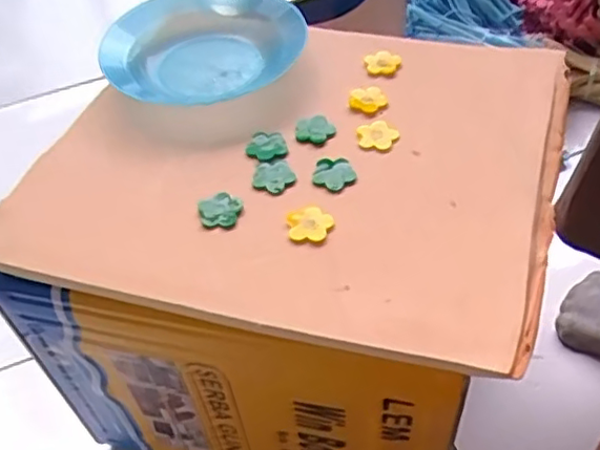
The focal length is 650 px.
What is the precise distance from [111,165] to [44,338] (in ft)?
0.358

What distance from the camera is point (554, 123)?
1.180 feet

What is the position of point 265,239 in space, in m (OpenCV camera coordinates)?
(-0.018, 0.007, 0.328)

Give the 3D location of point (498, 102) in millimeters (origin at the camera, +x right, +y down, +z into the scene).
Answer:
(117, -72, 379)

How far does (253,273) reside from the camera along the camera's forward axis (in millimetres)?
313

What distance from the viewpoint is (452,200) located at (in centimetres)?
32.9

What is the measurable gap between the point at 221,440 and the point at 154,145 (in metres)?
0.198

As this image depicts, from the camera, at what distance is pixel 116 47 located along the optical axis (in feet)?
1.324

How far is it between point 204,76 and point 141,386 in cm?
19.9

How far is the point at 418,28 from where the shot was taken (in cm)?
75.9

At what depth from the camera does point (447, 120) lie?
37.3cm

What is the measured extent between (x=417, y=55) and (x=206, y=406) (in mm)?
256

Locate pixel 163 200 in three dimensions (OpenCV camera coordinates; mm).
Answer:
(-74, -13, 351)

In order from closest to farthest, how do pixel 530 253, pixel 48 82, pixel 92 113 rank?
pixel 530 253 → pixel 92 113 → pixel 48 82

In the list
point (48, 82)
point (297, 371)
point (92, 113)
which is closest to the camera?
point (297, 371)

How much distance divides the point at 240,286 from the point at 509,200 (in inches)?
5.64

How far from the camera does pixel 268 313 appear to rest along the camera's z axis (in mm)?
297

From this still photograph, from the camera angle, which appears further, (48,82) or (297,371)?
(48,82)

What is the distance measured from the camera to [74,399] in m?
0.442

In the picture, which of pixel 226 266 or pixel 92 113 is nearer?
pixel 226 266

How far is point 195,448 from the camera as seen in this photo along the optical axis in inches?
17.64

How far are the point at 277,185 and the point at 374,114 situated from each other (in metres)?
0.078
